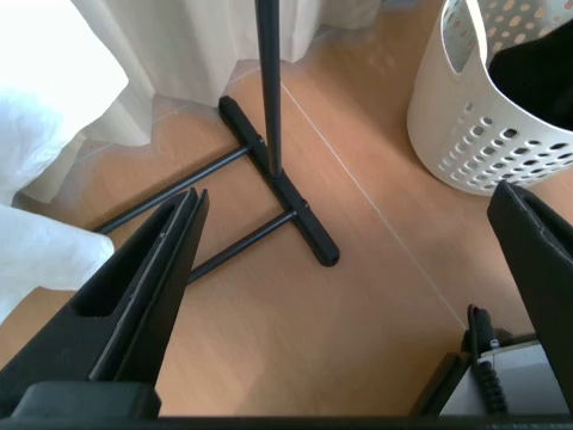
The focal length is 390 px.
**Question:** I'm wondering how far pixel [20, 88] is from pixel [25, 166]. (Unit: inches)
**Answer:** 4 in

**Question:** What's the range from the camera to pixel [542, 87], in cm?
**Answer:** 56 cm

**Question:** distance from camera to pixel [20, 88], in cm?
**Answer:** 39 cm

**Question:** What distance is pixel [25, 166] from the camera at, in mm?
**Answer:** 441 mm

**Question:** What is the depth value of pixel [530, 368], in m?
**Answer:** 0.45 m

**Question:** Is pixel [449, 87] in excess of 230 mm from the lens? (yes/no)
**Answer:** yes

